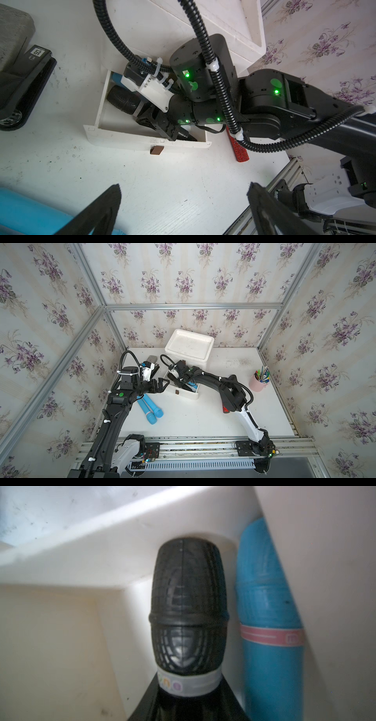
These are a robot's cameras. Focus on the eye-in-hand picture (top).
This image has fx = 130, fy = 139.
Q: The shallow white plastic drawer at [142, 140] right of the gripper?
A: no
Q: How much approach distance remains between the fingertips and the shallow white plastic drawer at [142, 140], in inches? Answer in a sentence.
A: The fingertips would come level with the shallow white plastic drawer at [142, 140] after a forward move of 5.6in.
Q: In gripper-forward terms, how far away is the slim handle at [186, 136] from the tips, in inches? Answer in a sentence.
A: Ignoring sideways offset, the slim handle at [186, 136] is ahead of the fingertips along the gripper's axis by 7.7in.
